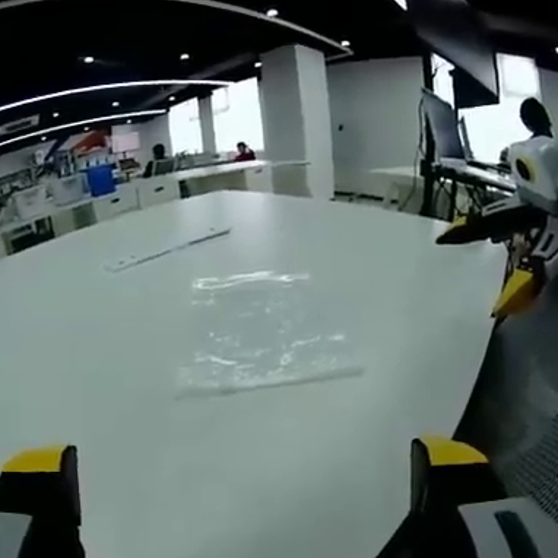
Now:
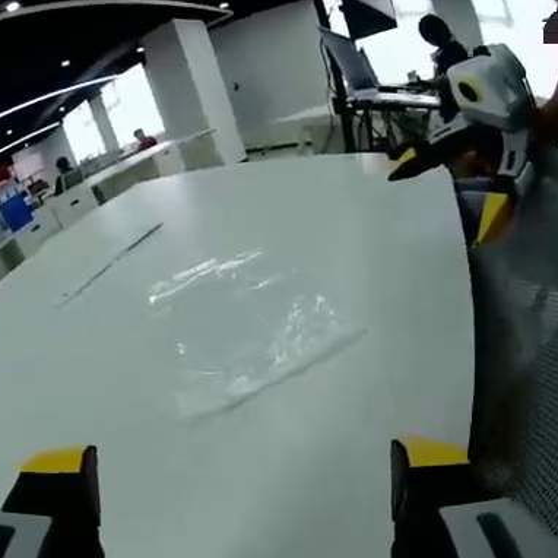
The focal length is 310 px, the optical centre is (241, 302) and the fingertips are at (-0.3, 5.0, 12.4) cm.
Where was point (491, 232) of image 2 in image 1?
[510, 305]
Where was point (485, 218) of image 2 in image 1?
[507, 290]
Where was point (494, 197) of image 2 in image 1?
[520, 274]
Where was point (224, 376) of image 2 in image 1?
[230, 367]
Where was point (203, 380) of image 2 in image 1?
[208, 364]
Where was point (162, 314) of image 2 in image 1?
[201, 304]
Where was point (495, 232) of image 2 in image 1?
[515, 307]
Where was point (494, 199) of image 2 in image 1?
[520, 275]
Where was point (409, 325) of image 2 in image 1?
[411, 375]
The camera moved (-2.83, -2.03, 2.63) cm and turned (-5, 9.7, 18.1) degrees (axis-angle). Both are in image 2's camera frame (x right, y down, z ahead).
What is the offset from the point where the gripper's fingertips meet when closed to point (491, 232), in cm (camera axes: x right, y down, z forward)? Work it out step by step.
Same point in image 1: (510, 305)
Lens distortion: large, but it mostly cancels out here
Corrected for the turn = (510, 305) rotated by (5, -9.7, -18.1) degrees = (418, 212)
Disparity in x = 418 − 491 = -73 px
Pixels from centre = 418 − 241 = 177 px
Depth = (focal length × move right − pixels from centre × move ahead) / disparity = (310 × (-2.83) − 177 × 2.63) / (-73) = (-877.3 − 465.51) / (-73) = -1342.81 / (-73) = 18.4 cm
Right of the camera ≈ 20.2 cm
Down from the camera ≈ -5.6 cm
Offset = (right, down, depth) − fingertips = (20.2, -5.6, 18.4) − (-0.3, 5.0, 12.4) = (20.5, -10.6, 6.0) cm
Between the fingers? no
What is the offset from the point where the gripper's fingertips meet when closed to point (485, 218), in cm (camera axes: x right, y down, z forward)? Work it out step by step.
Same point in image 1: (507, 290)
Lens distortion: large, but it mostly cancels out here
Corrected for the turn = (507, 290) rotated by (5, -9.7, -18.1) degrees = (412, 199)
Disparity in x = 412 − 485 = -73 px
Pixels from centre = 412 − 241 = 171 px
Depth = (focal length × move right − pixels from centre × move ahead) / disparity = (310 × (-2.83) − 171 × 2.63) / (-73) = (-877.3 − 449.73) / (-73) = -1327.03 / (-73) = 18.2 cm
Right of the camera ≈ 19.4 cm
Down from the camera ≈ -6.7 cm
Offset = (right, down, depth) − fingertips = (19.4, -6.7, 18.2) − (-0.3, 5.0, 12.4) = (19.7, -11.7, 5.8) cm
Between the fingers? no
